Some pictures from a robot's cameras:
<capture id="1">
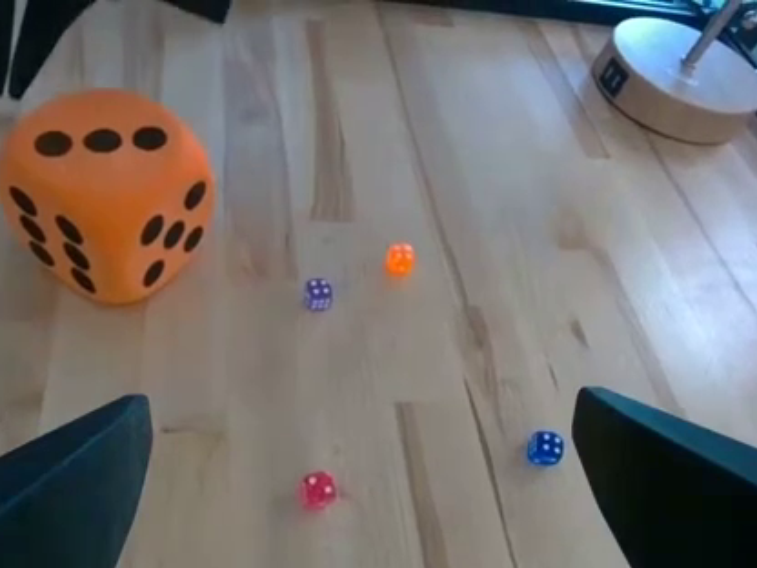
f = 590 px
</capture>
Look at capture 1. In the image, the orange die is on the left.
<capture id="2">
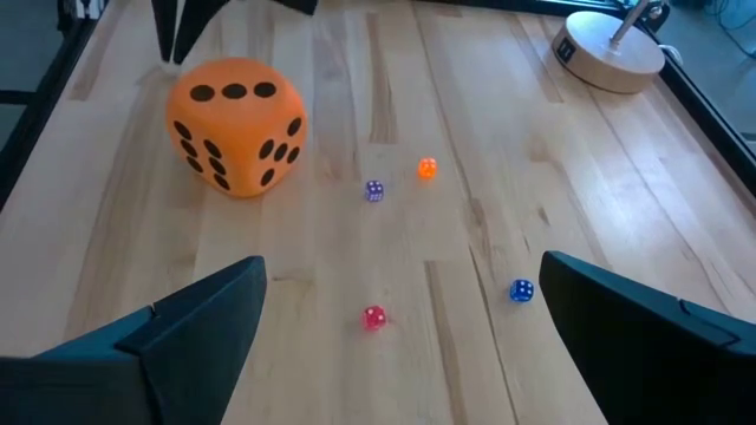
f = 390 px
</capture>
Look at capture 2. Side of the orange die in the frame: left.
